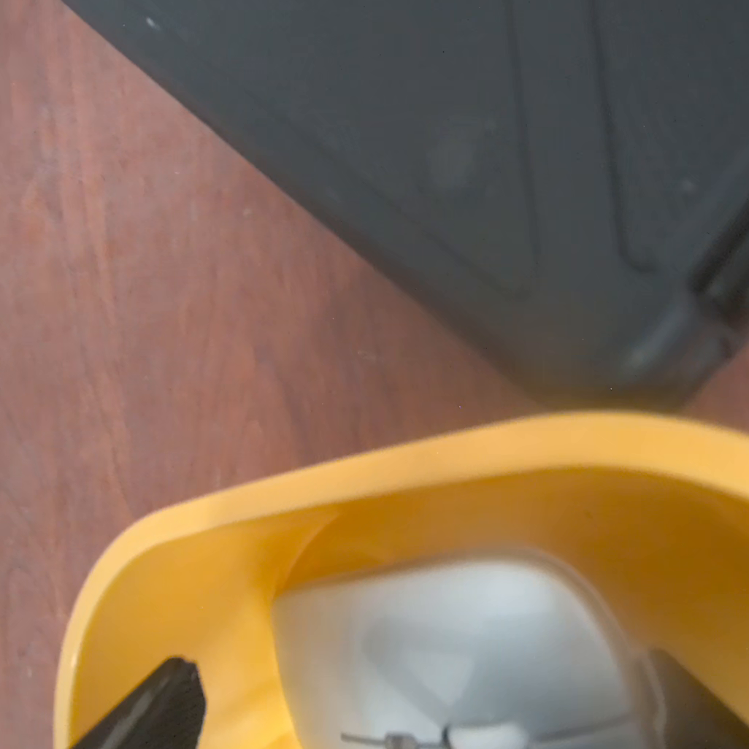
Give the lateral move that would center the gripper on the black case at column 593, row 133. In centimeters, please. Count right as positive.
+2.2
Please say distance from gripper finger tip until the white mouse at column 471, row 698. In centimeters, please.
1.5
How far forward, along the gripper's axis, is the black case at column 593, row 133 from the tips of the jaws? In centimeters, please.
0.8
in gripper frame, up/down to the black case at column 593, row 133? In centimeters, please. Use signs: + is down.
-8.7
